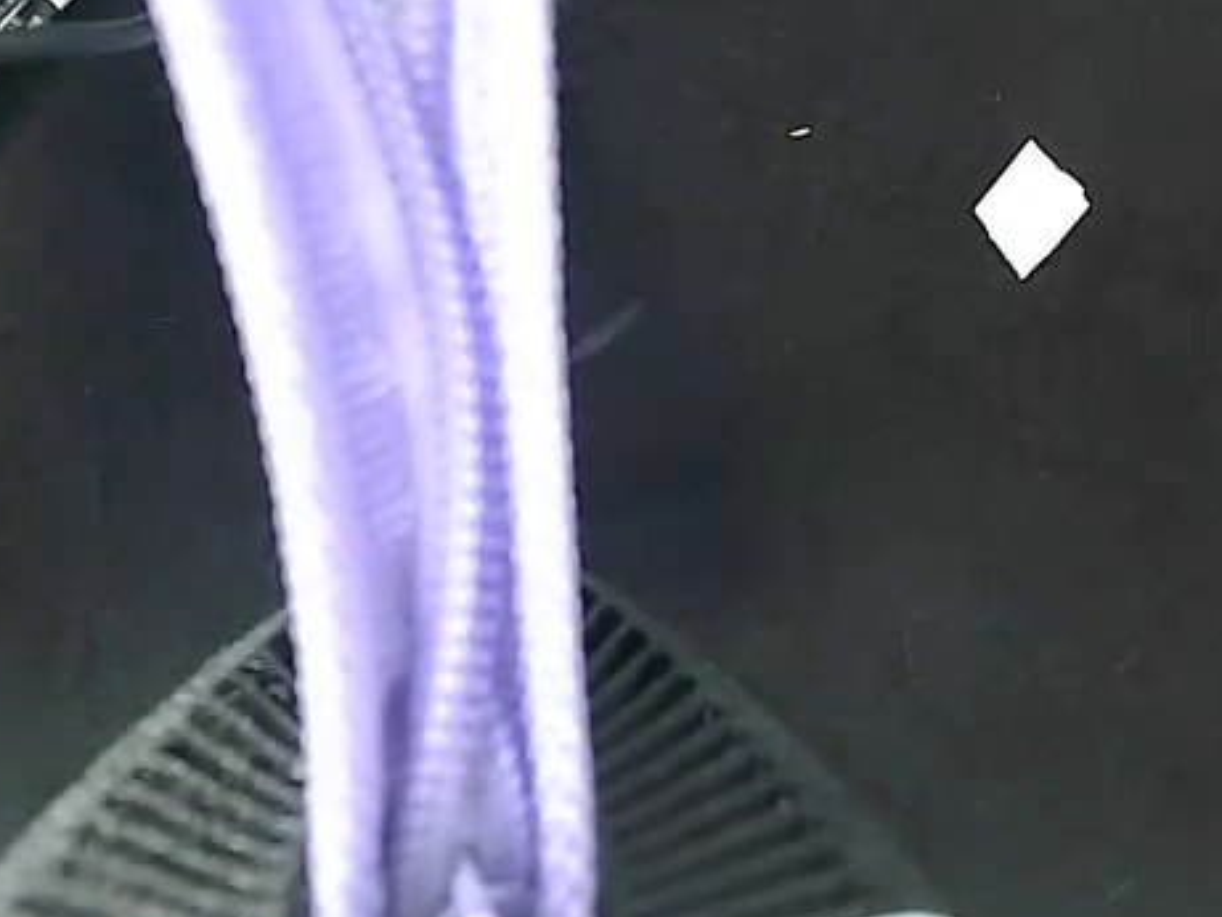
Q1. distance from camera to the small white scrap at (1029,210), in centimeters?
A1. about 27.3cm

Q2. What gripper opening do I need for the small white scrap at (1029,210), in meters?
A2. about 0.023m

